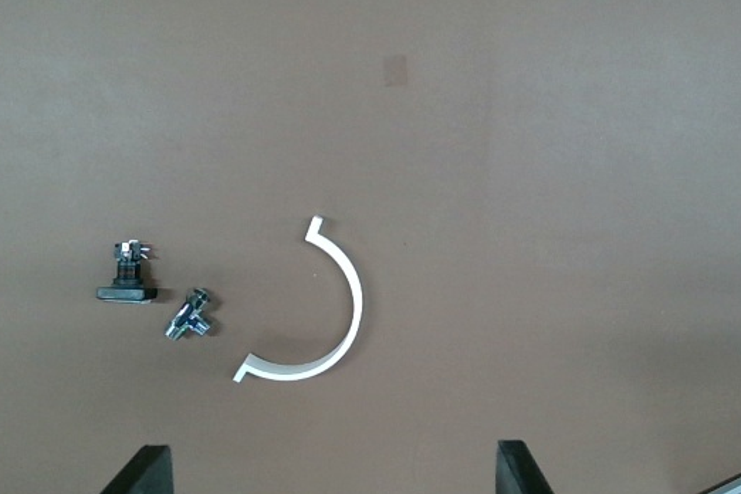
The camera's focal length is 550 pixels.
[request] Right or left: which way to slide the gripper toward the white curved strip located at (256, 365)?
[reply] left
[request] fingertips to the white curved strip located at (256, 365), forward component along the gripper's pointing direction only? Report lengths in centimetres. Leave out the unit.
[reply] 41.5
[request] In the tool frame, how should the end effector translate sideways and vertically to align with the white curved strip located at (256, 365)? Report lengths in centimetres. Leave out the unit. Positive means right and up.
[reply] (-11.4, -10.0)
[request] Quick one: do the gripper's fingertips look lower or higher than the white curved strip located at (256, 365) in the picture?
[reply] lower
